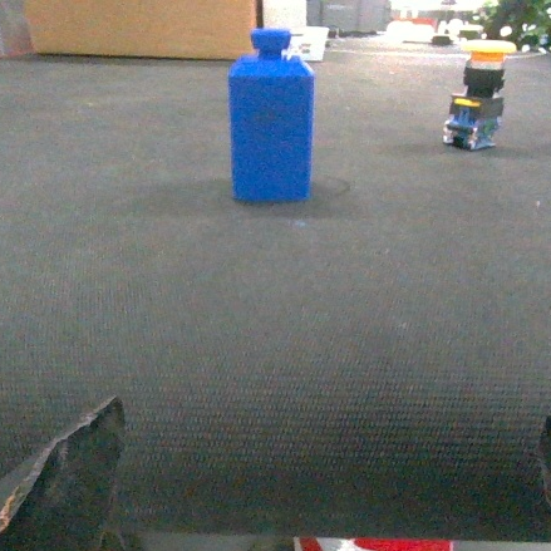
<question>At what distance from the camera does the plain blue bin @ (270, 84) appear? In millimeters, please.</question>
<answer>271</answer>
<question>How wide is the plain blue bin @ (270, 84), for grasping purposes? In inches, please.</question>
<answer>1.8</answer>
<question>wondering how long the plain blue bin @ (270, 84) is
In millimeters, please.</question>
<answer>92</answer>
